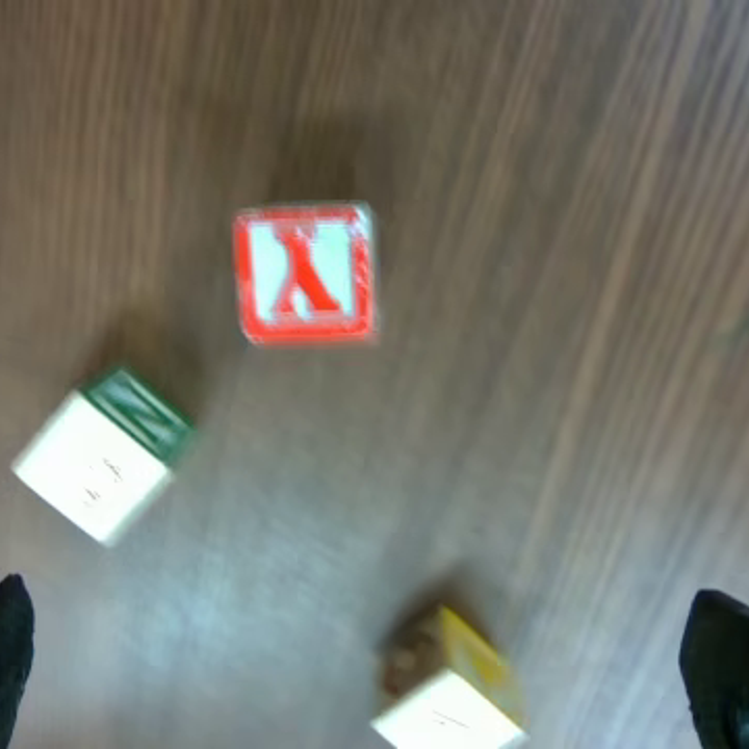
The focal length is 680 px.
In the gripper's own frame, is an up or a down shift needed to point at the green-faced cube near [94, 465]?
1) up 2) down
2
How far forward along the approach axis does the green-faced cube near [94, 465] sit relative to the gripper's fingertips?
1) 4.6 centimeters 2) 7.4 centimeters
2
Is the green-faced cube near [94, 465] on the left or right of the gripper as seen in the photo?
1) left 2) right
1
